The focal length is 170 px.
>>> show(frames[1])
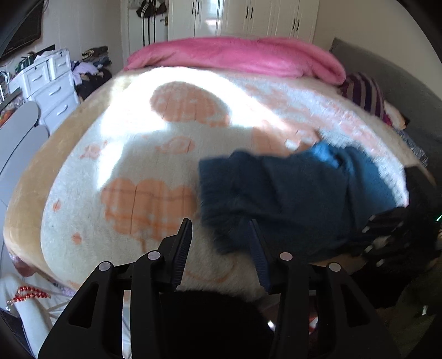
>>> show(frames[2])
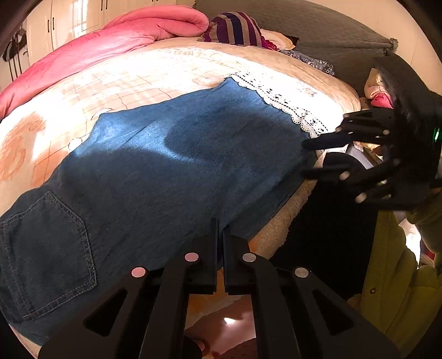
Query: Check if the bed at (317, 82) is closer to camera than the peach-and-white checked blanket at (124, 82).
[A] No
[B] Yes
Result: A
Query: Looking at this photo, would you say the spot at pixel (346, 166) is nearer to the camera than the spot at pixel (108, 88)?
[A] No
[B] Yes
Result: B
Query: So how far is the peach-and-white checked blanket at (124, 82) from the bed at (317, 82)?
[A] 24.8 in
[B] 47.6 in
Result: A
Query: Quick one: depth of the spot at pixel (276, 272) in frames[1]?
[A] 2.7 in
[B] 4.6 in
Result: A
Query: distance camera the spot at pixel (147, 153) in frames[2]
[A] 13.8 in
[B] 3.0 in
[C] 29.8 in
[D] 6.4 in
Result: D
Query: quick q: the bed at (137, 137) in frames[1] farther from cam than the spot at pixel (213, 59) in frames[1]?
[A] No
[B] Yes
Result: A
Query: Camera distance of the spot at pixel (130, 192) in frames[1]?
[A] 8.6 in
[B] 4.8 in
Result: A
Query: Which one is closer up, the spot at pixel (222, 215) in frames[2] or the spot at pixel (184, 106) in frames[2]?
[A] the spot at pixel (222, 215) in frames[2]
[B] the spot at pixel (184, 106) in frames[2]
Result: A
